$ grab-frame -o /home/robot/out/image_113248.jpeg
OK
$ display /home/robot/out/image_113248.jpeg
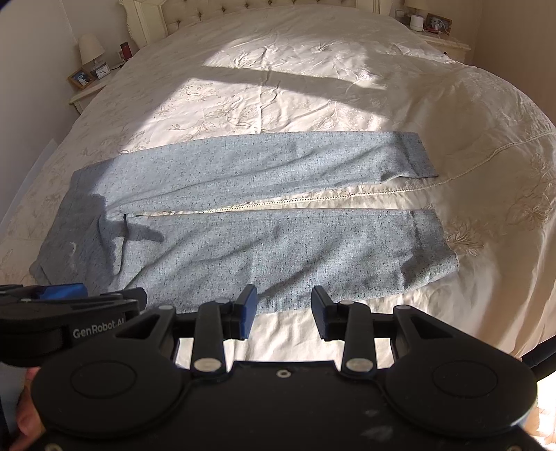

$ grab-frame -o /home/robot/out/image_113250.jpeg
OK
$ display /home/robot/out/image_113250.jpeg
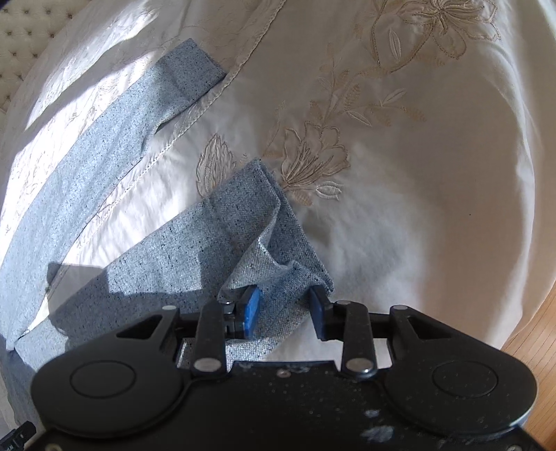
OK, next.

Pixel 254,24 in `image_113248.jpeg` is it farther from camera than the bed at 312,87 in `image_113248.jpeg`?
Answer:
yes
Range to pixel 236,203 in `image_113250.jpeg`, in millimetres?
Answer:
184 mm
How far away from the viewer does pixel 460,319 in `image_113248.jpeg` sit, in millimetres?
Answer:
314 mm
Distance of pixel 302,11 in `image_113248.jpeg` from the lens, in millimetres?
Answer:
1135 mm
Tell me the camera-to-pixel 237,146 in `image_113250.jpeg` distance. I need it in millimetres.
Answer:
217 mm
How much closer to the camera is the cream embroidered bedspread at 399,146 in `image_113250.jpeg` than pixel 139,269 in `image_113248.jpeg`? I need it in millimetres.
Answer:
260 mm
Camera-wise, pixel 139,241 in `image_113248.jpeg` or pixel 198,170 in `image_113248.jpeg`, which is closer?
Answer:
pixel 139,241 in `image_113248.jpeg`
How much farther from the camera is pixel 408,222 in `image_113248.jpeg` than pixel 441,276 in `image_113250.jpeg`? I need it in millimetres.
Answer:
264 mm
